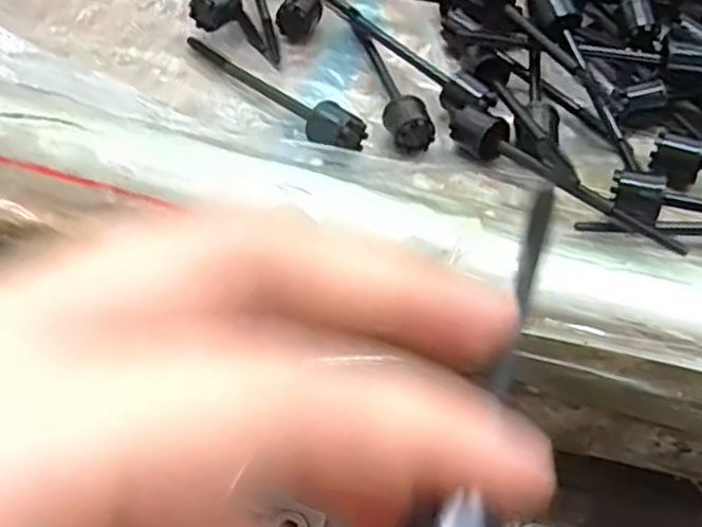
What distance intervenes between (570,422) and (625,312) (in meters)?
0.100

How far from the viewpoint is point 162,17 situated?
286 millimetres

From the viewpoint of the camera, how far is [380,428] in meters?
0.091

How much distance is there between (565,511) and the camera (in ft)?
0.812

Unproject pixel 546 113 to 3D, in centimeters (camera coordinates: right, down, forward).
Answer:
(6.6, -5.1, 24.9)

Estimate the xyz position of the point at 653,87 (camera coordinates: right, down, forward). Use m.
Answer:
(0.107, -0.062, 0.259)

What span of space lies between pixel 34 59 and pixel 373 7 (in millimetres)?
149

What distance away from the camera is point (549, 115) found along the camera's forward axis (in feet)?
0.818

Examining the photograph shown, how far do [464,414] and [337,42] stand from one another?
0.709ft

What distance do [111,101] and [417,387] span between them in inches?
6.04

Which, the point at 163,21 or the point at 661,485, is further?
the point at 163,21

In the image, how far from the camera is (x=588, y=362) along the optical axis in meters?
0.199

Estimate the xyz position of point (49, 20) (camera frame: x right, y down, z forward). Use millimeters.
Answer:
(-116, -94, 283)

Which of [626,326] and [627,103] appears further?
[627,103]

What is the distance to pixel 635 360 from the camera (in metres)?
0.196

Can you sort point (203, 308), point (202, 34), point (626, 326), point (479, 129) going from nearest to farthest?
point (203, 308) < point (626, 326) < point (479, 129) < point (202, 34)

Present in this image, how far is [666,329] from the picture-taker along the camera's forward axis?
0.193 m

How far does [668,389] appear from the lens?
0.197 metres

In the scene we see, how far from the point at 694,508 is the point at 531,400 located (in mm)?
65

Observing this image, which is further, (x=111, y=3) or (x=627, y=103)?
(x=111, y=3)

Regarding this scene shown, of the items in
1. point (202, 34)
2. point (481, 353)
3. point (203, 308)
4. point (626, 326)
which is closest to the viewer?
point (203, 308)

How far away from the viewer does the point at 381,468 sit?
91mm
